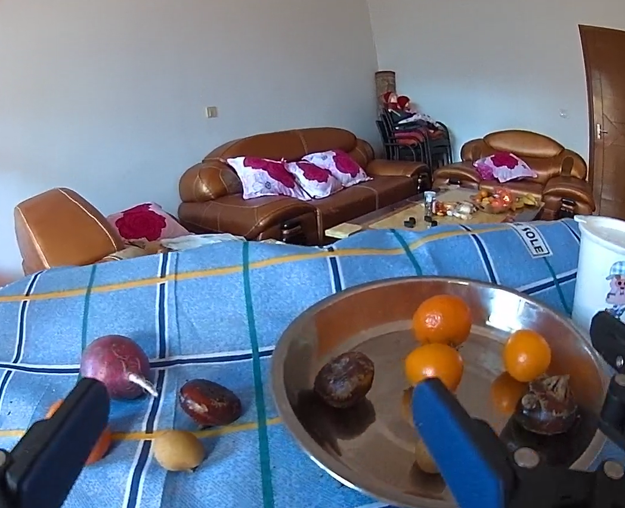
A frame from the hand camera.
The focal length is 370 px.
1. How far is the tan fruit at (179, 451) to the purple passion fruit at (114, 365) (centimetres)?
8.3
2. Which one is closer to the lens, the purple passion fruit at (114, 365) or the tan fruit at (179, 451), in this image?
tan fruit
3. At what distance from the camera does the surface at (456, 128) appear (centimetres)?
383.3
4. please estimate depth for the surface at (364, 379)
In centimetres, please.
21.8
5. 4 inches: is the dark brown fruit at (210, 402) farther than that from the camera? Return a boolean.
true
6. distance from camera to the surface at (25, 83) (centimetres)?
159.4
